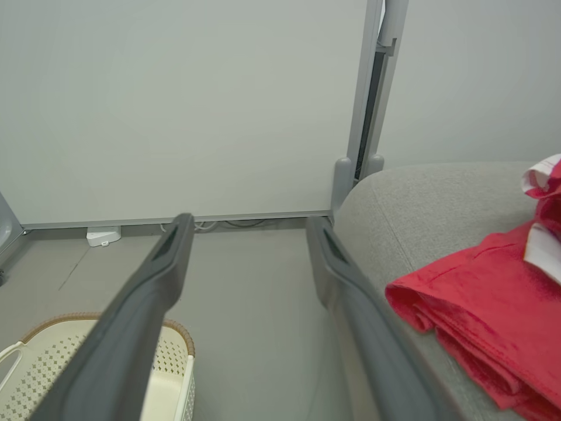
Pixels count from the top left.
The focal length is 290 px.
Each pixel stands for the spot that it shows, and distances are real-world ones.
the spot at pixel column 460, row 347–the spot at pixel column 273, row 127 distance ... 22 inches
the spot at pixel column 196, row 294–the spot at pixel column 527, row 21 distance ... 36 inches
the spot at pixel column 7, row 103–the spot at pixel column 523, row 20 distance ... 43 inches
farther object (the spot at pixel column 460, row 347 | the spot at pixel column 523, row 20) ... The spot at pixel column 523, row 20
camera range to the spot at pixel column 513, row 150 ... 30 inches
